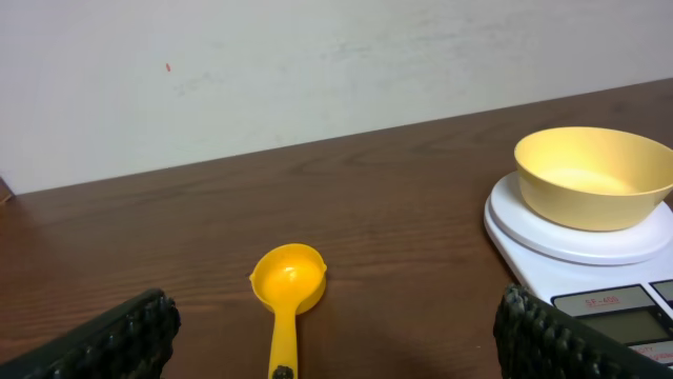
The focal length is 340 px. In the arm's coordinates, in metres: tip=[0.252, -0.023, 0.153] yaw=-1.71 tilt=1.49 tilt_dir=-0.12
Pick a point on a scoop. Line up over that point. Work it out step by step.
Scoop: pixel (288, 280)
Going straight down, the gripper lands: below the image
Gap right in the image: about -0.068 m
Gap up in the image: about 0.161 m
Image right, in the arm's axes = (cos(yaw), sin(yaw)) = (cos(-1.71), sin(-1.71)) = (-0.139, -0.990)
Image up, in the arm's axes = (-sin(yaw), cos(yaw)) = (0.990, -0.139)
Move = gap right * image right + gap up * image up = -0.068 * (-0.139, -0.990) + 0.161 * (0.990, -0.139) = (0.169, 0.045) m
Target = tip + move = (0.252, -0.023) + (0.169, 0.045) = (0.421, 0.022) m
Distance to move = sqrt(0.169^2 + 0.045^2) = 0.175 m
Lined up to begin with (within 0.02 m)? 0.175 >= 0.02, so no
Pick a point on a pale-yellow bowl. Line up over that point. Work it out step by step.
Pale-yellow bowl: pixel (594, 170)
Going straight down, the gripper lands: below the image
Gap right in the image: about 0.234 m
Gap up in the image: about 0.227 m
Image right, in the arm's axes = (cos(yaw), sin(yaw)) = (cos(-1.71), sin(-1.71)) = (-0.139, -0.990)
Image up, in the arm's axes = (-sin(yaw), cos(yaw)) = (0.990, -0.139)
Move = gap right * image right + gap up * image up = 0.234 * (-0.139, -0.990) + 0.227 * (0.990, -0.139) = (0.192, -0.263) m
Target = tip + move = (0.252, -0.023) + (0.192, -0.263) = (0.444, -0.286) m
Distance to move = sqrt(0.192^2 + (-0.263)^2) = 0.326 m
Lined up to begin with (within 0.02 m)? 0.326 >= 0.02, so no
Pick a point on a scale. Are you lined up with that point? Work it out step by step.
Scale: pixel (599, 273)
Going straight down, the gripper lands: below the image
Gap right in the image: about 0.181 m
Gap up in the image: about 0.123 m
Image right, in the arm's axes = (cos(yaw), sin(yaw)) = (cos(-1.71), sin(-1.71)) = (-0.139, -0.990)
Image up, in the arm's axes = (-sin(yaw), cos(yaw)) = (0.990, -0.139)
Move = gap right * image right + gap up * image up = 0.181 * (-0.139, -0.990) + 0.123 * (0.990, -0.139) = (0.097, -0.196) m
Target = tip + move = (0.252, -0.023) + (0.097, -0.196) = (0.349, -0.219) m
Distance to move = sqrt(0.097^2 + (-0.196)^2) = 0.219 m
Lined up (within 0.02 m)? 0.219 >= 0.02, so no
